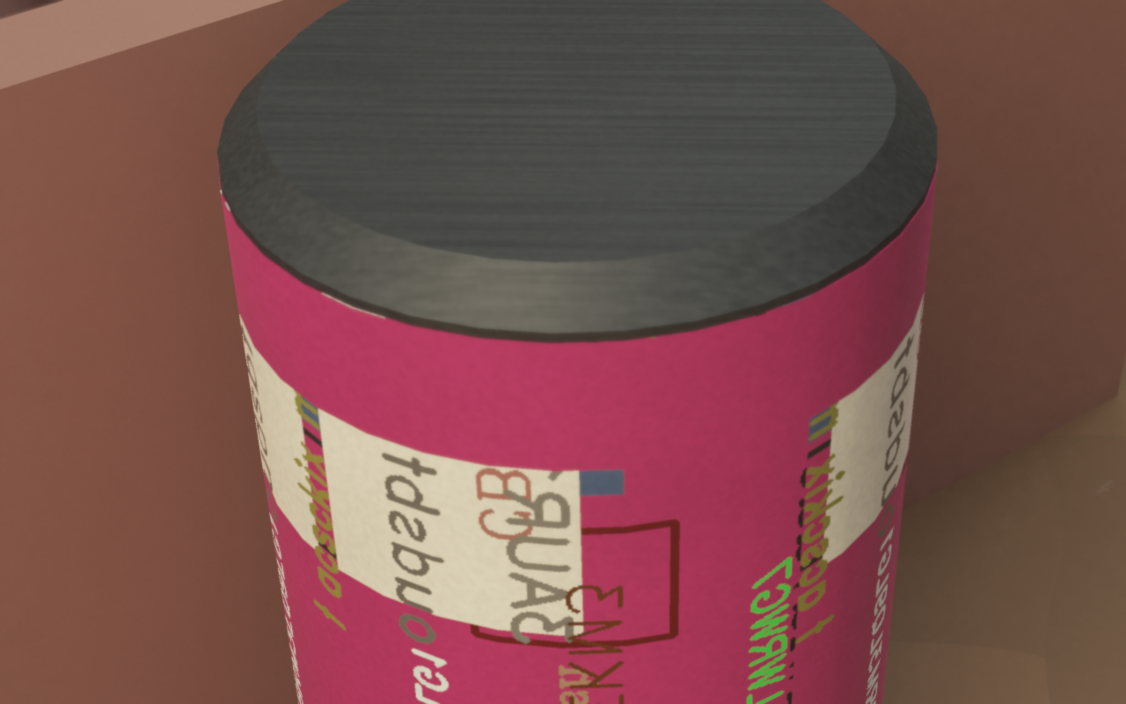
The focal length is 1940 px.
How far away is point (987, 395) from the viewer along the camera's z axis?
0.311 meters

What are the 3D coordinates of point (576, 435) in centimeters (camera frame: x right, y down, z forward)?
(0.1, 0.7, 15.9)

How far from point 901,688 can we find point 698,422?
0.134 meters

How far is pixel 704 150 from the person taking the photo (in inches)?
6.59

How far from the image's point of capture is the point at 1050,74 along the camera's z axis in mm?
279

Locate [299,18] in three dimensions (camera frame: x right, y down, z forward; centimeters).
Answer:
(-2.7, -3.4, 20.0)

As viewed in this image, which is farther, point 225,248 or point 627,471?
point 225,248

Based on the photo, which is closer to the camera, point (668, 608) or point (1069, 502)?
point (668, 608)

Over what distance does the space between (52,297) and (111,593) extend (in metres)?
0.041

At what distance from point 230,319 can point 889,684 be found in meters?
0.120

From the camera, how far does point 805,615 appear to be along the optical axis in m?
0.181

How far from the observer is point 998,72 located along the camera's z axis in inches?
10.72

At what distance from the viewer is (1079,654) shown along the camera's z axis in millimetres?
286

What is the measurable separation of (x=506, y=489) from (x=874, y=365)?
3.5 centimetres

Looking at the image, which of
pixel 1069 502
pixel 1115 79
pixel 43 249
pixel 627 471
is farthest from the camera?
pixel 1069 502

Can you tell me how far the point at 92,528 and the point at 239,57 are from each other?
0.056m

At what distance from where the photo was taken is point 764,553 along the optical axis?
173 mm

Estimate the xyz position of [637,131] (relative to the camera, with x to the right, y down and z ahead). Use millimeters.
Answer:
(7, -19, 170)

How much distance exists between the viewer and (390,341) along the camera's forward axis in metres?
0.158

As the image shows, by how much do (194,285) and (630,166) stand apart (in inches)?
2.47

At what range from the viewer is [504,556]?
0.168m

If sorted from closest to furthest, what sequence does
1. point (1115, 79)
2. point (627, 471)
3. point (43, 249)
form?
point (627, 471) < point (43, 249) < point (1115, 79)
